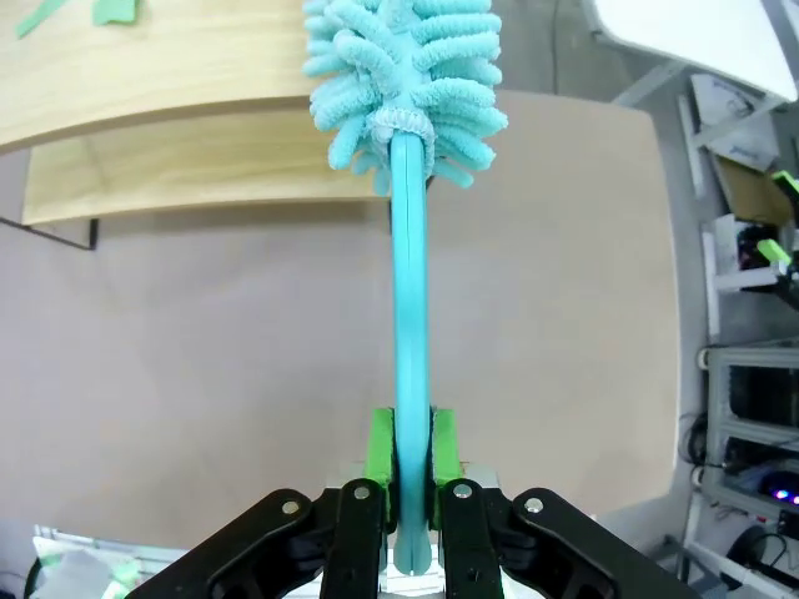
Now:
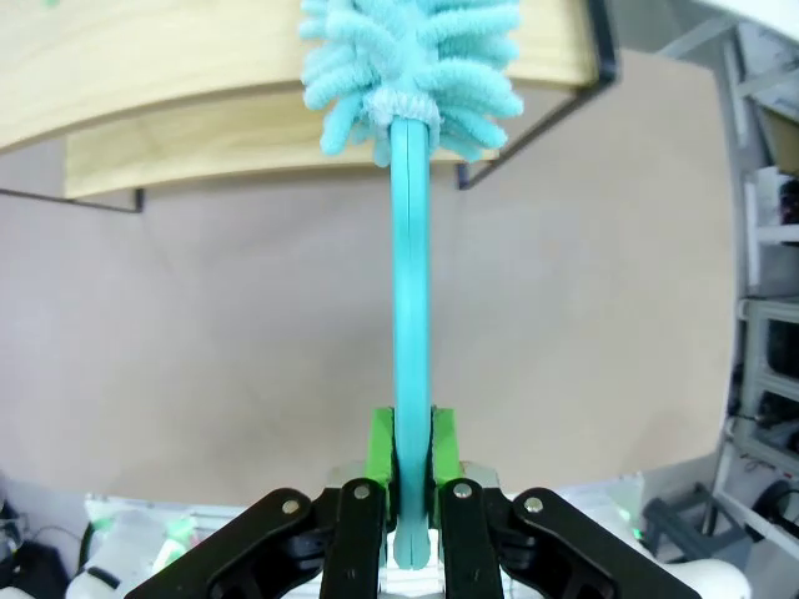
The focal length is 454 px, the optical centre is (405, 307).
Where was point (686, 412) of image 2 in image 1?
[636, 453]
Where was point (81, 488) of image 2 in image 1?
[27, 521]
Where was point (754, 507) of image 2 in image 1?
[728, 554]
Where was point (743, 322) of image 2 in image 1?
[705, 372]
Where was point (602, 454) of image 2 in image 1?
hidden
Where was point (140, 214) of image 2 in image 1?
[93, 251]
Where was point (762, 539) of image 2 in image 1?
[738, 586]
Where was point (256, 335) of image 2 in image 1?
[197, 373]
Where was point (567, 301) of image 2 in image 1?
[504, 343]
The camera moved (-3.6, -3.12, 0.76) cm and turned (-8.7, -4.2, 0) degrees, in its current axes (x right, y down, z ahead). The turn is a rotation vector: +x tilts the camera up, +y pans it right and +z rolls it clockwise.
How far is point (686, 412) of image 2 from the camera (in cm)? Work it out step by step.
In image 1: (636, 453)
Lens distortion: too large to triangulate
Estimated depth ≈ 57.3 cm
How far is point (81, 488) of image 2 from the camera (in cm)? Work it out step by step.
In image 1: (27, 521)
Lens distortion: too large to triangulate
Estimated depth ≈ 52.5 cm
